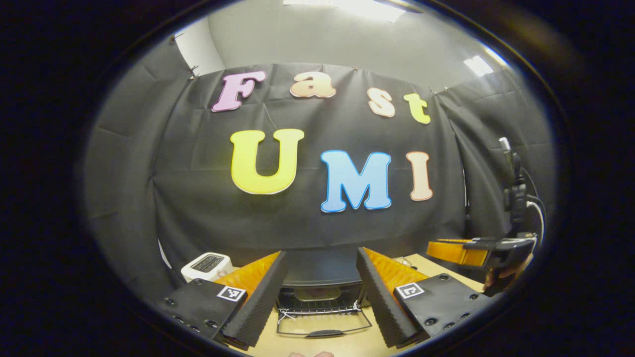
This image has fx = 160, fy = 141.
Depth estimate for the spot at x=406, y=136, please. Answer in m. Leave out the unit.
0.817
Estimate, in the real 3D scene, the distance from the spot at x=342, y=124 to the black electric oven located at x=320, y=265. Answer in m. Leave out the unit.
0.731
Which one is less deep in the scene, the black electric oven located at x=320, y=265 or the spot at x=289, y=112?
black electric oven located at x=320, y=265
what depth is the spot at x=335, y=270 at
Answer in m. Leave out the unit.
0.413
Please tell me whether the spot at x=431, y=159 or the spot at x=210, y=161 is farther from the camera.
spot at x=431, y=159
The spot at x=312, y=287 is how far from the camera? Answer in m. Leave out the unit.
0.336
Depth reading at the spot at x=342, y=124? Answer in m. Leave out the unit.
0.765
